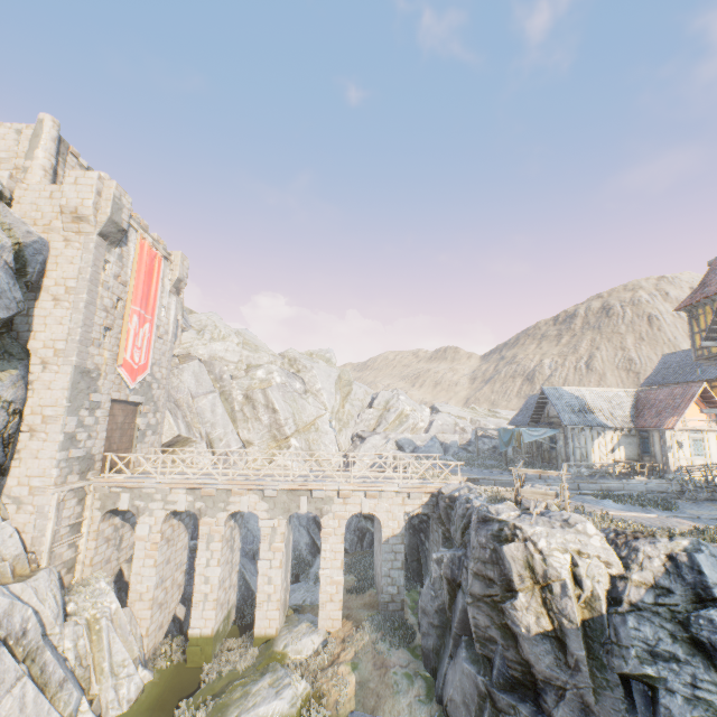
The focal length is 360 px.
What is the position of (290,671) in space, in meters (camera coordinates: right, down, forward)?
(-2.85, 13.16, 15.07)

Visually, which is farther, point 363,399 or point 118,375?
point 363,399

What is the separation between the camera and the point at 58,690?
39.8 ft

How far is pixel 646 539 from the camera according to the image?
961 cm

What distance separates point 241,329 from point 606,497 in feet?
124

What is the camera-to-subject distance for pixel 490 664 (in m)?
11.0

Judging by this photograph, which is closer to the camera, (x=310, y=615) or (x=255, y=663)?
(x=255, y=663)

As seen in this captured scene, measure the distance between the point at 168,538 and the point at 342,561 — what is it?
9030 mm

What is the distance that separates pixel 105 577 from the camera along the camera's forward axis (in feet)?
59.7

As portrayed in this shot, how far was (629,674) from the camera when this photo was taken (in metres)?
7.88

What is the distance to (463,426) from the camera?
138 ft

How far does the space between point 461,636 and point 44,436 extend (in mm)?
18738

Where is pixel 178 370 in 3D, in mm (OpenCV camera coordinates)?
(-14859, 972, 29625)

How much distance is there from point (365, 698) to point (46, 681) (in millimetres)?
10840

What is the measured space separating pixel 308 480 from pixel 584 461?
20177 millimetres

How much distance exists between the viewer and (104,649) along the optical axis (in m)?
14.8

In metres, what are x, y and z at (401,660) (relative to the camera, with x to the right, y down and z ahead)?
(1.75, 12.28, 14.59)

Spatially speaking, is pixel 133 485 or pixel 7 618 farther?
pixel 133 485

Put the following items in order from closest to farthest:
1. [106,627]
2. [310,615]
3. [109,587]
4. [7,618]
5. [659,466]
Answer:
[7,618], [106,627], [109,587], [310,615], [659,466]

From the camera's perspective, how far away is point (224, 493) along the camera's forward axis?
59.0ft

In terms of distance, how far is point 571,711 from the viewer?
8.71 m

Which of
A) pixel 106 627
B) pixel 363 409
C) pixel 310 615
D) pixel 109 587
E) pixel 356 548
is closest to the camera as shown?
pixel 106 627

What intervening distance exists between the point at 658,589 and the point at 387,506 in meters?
11.4
